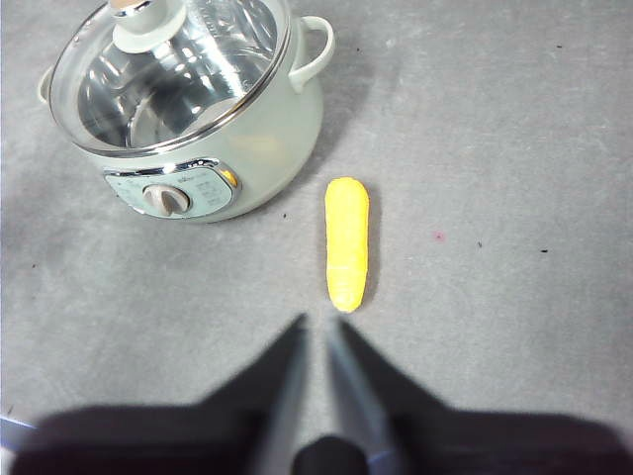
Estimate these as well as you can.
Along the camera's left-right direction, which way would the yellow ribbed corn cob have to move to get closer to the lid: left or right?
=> left
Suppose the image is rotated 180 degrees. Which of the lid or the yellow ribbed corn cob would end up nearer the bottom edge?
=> the lid
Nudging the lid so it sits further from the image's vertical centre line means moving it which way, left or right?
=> left
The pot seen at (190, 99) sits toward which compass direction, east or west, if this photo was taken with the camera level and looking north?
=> west
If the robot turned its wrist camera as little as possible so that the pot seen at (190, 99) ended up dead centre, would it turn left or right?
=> left
